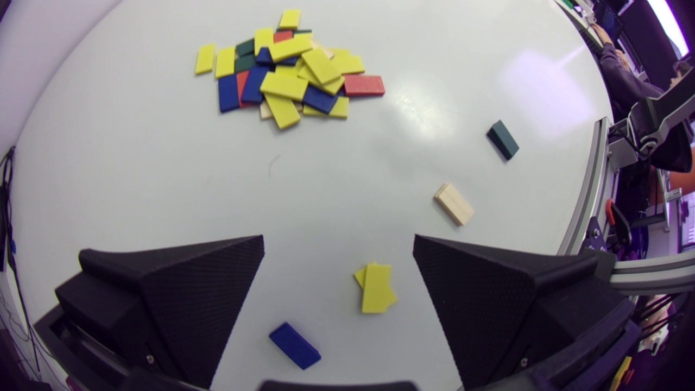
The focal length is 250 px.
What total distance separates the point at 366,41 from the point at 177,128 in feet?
0.757

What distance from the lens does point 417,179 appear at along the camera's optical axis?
0.223 m

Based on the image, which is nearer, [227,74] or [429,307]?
[429,307]

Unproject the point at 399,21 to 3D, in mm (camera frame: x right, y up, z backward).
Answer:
(83, 205, -269)

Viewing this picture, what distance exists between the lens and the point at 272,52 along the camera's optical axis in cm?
21.6

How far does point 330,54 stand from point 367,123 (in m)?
0.082

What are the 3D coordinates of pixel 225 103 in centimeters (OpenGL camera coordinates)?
(-11.1, 7.3, -21.9)

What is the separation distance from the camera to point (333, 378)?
0.571ft

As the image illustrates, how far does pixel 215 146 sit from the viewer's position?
0.704ft

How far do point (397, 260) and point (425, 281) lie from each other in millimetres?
112

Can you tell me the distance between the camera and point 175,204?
199mm

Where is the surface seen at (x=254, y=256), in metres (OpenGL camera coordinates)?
(-0.036, -0.034, -0.099)

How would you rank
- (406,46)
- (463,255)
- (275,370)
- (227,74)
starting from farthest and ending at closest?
(406,46), (227,74), (275,370), (463,255)

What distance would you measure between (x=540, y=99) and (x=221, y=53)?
0.447 metres

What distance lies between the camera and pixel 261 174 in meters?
0.212

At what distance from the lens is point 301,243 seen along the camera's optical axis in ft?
0.663

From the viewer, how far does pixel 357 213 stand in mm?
211

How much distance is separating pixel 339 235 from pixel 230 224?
9.6 cm

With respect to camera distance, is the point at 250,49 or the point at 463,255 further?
the point at 250,49

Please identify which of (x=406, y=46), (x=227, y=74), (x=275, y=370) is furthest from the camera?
(x=406, y=46)

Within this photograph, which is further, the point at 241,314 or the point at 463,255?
the point at 241,314

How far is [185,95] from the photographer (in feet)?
0.736

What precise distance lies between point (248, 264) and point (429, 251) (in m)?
0.075
